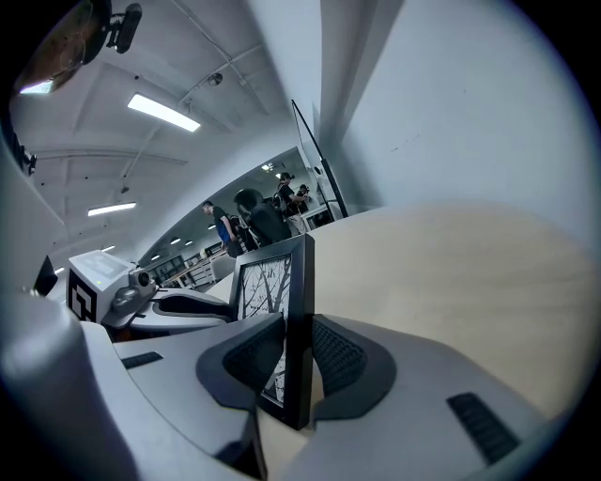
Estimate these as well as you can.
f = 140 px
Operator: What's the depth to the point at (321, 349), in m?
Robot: Approximately 0.081 m.
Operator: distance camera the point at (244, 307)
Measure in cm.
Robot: Approximately 13.0 cm.
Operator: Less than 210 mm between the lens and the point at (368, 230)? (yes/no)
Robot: No.
